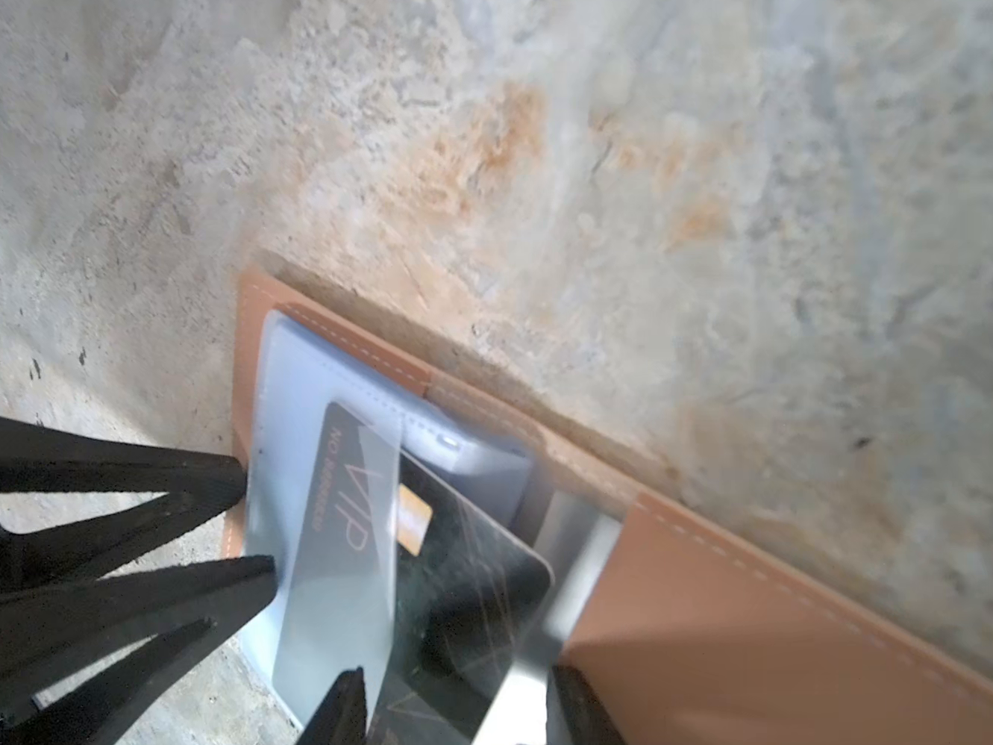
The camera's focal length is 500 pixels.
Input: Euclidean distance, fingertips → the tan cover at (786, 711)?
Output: 5 centimeters.
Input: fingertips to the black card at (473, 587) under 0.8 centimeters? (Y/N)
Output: N.
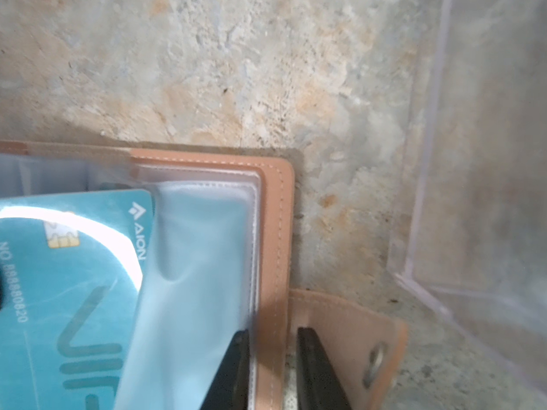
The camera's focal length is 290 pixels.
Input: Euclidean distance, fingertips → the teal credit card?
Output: 7 centimeters.
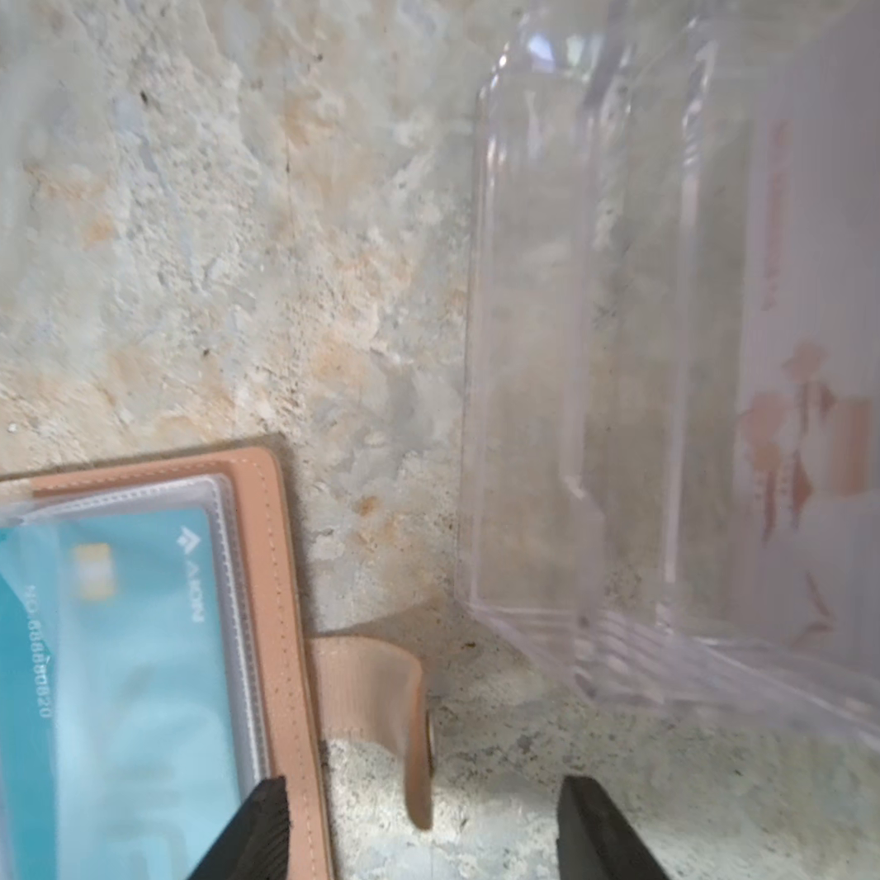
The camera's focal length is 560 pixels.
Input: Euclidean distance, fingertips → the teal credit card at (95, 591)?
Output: 9 centimeters.
